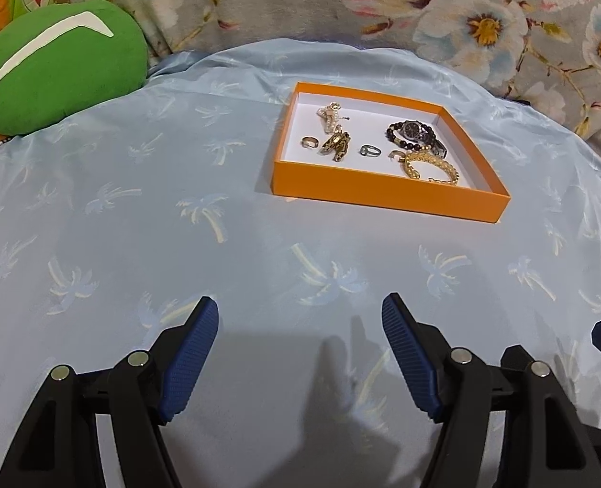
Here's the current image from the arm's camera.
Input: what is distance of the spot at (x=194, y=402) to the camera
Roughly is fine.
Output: Looking through the camera, the spot at (x=194, y=402) is about 117 mm away.
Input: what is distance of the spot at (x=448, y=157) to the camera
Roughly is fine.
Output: Looking through the camera, the spot at (x=448, y=157) is about 304 mm away.
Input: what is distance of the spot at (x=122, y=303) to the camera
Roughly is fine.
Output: Looking through the camera, the spot at (x=122, y=303) is about 147 mm away.
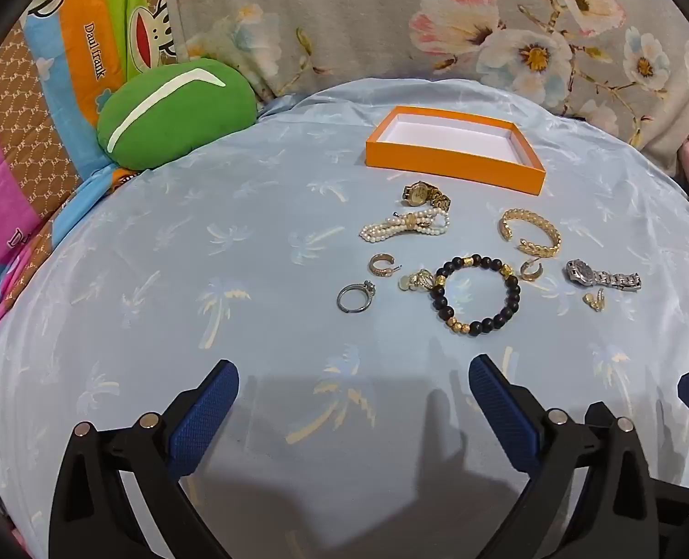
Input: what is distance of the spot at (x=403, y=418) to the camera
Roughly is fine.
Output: Looking through the camera, the spot at (x=403, y=418) is about 119 mm away.
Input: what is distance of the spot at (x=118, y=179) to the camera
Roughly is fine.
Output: Looking through the camera, the spot at (x=118, y=179) is about 393 mm away.
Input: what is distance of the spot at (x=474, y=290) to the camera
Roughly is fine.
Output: Looking through the camera, the spot at (x=474, y=290) is about 169 mm away.
